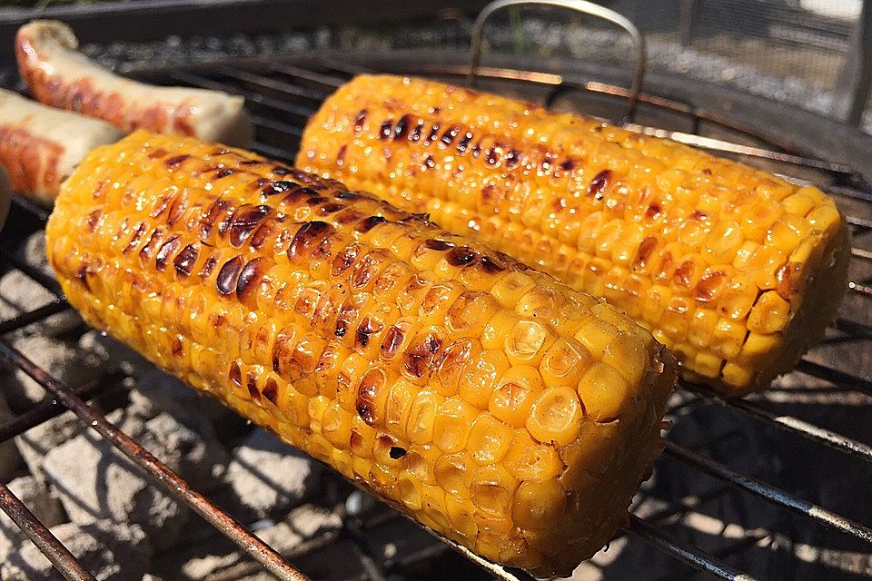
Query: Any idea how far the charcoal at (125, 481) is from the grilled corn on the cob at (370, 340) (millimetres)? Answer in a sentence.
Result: The direct distance between the charcoal at (125, 481) and the grilled corn on the cob at (370, 340) works out to 99 millimetres.
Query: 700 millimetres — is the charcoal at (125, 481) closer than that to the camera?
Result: Yes
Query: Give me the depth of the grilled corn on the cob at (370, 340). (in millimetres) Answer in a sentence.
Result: Relative to the camera, the grilled corn on the cob at (370, 340) sits at a depth of 238 millimetres.
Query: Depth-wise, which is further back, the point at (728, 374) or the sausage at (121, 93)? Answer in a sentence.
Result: Depth comparison of the point at (728, 374) and the sausage at (121, 93): the farther is the sausage at (121, 93).
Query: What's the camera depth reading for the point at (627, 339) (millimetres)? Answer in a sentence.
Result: From where the picture was taken, the point at (627, 339) is about 226 millimetres away.
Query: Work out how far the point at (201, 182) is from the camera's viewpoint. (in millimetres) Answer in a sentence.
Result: From where the picture was taken, the point at (201, 182) is about 283 millimetres away.
